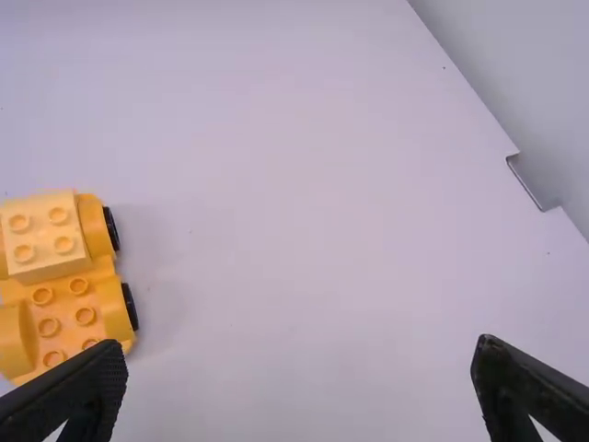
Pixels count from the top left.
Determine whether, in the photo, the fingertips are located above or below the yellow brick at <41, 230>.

Below.

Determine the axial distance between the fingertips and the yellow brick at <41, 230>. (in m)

Approximately 0.084 metres.

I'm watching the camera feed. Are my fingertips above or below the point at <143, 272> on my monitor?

Below.

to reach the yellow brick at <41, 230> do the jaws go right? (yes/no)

No.

